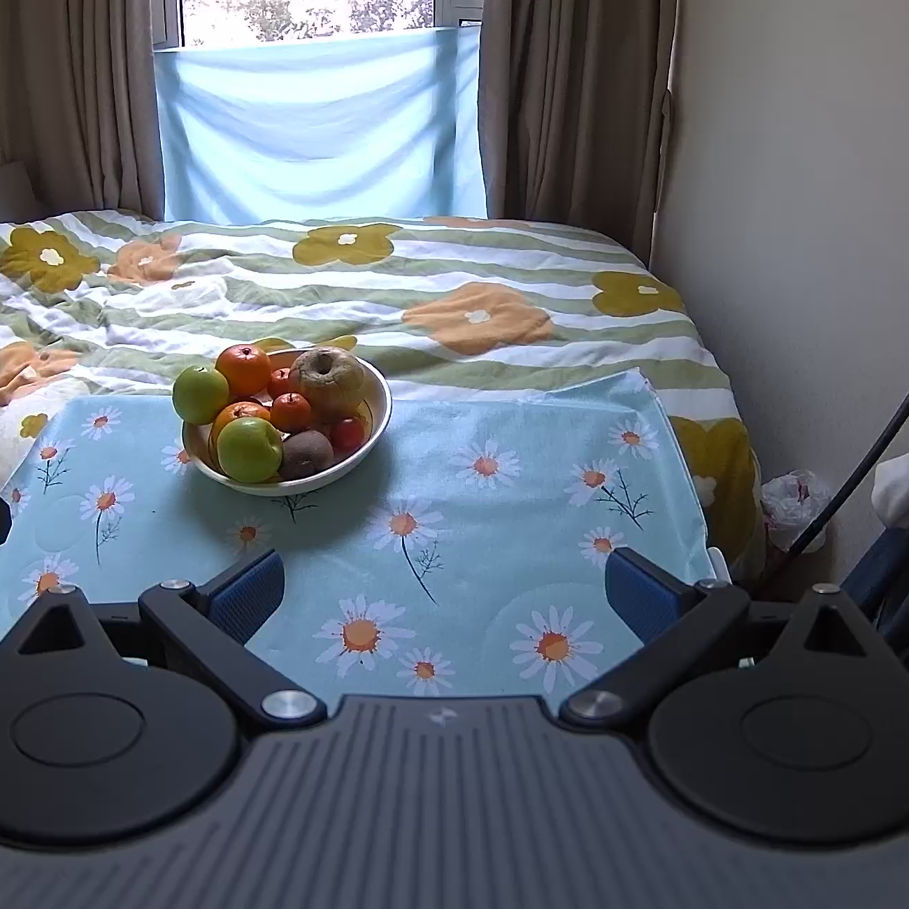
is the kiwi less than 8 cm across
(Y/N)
Y
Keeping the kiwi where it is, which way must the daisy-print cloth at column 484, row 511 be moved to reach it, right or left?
left
